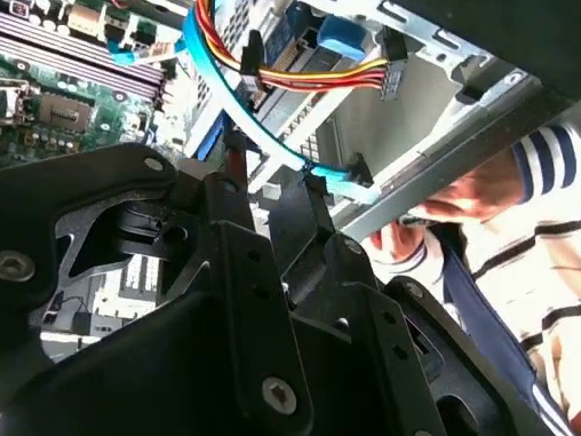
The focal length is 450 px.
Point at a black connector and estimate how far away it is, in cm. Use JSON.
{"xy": [254, 53], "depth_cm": 15.8}
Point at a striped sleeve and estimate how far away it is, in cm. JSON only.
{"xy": [564, 156], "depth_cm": 40.4}
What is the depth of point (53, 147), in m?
0.417
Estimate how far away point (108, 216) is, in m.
0.101
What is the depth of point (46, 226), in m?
0.077
